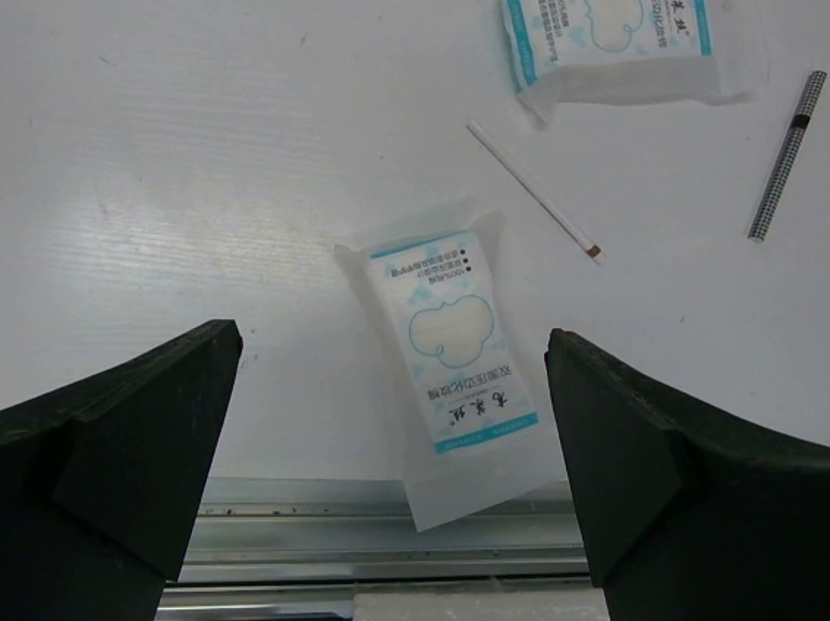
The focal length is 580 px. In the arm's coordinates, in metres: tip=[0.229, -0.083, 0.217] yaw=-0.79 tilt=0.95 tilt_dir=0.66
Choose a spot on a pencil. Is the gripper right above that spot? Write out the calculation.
Pencil: pixel (789, 155)
Spot straight below the gripper: (348, 321)
Offset right in the picture ≈ 0.302 m
Offset up in the picture ≈ 0.115 m
Picture right, in the arm's axes = (cos(yaw), sin(yaw)) = (cos(-0.79), sin(-0.79)) = (0.704, -0.710)
Picture up, in the arm's axes = (-sin(yaw), cos(yaw)) = (0.710, 0.704)
Move = offset right · picture right + offset up · picture up = 0.302 · (0.704, -0.710) + 0.115 · (0.710, 0.704) = (0.294, -0.133) m
New position = tip + move = (0.229, -0.083) + (0.294, -0.133) = (0.523, -0.216) m
Length of the move = √(0.294² + (-0.133)²) = 0.323 m
Lined up (within 0.02 m)? 0.323 ≥ 0.02, so no
